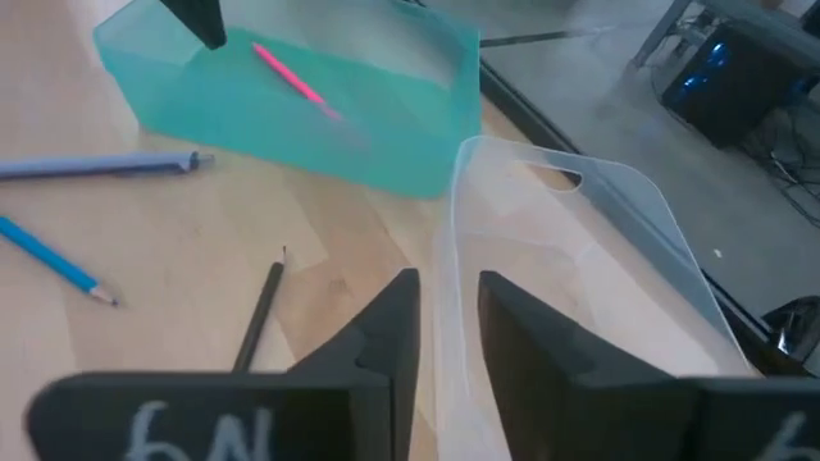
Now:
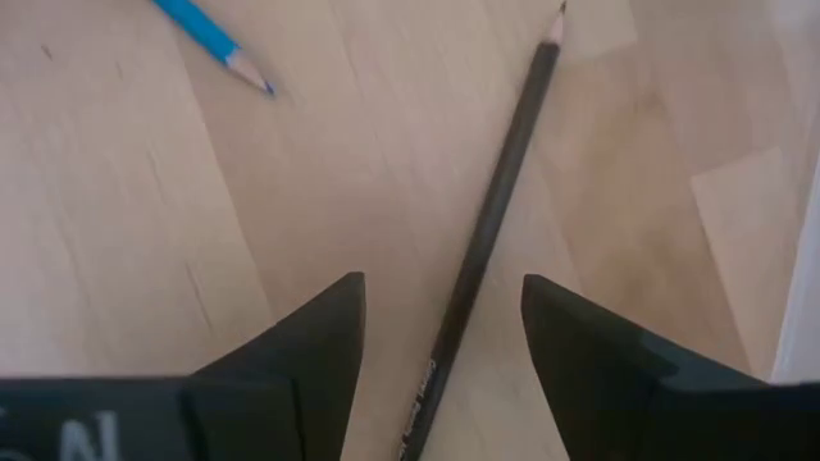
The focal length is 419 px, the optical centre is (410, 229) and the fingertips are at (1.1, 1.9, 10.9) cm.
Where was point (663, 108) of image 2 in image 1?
[347, 289]
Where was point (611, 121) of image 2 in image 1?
[318, 296]
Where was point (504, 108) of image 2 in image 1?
[255, 297]
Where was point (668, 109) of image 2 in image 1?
[349, 288]
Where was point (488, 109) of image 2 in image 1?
[249, 298]
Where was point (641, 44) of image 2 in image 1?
[331, 259]
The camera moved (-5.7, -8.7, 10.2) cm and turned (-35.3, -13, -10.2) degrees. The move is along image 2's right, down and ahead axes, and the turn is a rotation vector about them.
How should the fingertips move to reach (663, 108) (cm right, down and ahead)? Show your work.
Match in image 1: (347, 289)
Lens distortion: small
Corrected for the turn = (347, 289) rotated by (35.3, 13, 10.2) degrees = (459, 10)
Parallax in x = 459 - 663 = -204 px
Pixels from centre = 459 - 410 = 49 px
Depth = (focal length * move right - pixels from centre * move ahead) / parallax = (419 * (-5.7) - 49 * 10.2) / (-204) = (-2388.3 - 499.8) / (-204) = -2888.1 / (-204) = 14.2 cm
Right of the camera ≈ 8.7 cm
Down from the camera ≈ -4.2 cm
Offset = (right, down, depth) - fingertips = (8.7, -4.2, 14.2) - (1.1, 1.9, 10.9) = (7.6, -6.1, 3.3) cm
Is that point where the fingertips would close? no
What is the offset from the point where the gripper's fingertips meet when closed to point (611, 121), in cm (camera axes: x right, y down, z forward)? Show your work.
Match in image 1: (318, 296)
Lens distortion: small
Corrected for the turn = (318, 296) rotated by (35.3, 13, 10.2) degrees = (426, 14)
Parallax in x = 426 - 611 = -185 px
Pixels from centre = 426 - 410 = 16 px
Depth = (focal length * move right - pixels from centre * move ahead) / parallax = (419 * (-5.7) - 16 * 10.2) / (-185) = (-2388.3 - 163.2) / (-185) = -2551.5 / (-185) = 13.8 cm
Right of the camera = (x - centre x) * depth / focal length = (611 - 410) * 13.8 / 419 = 6.6 cm
Down from the camera = (y - centre y) * depth / focal length = (121 - 229) * 13.8 / 419 = -3.6 cm
Offset = (right, down, depth) - fingertips = (6.6, -3.6, 13.8) - (1.1, 1.9, 10.9) = (5.5, -5.5, 2.9) cm
Is that point where the fingertips would close? no
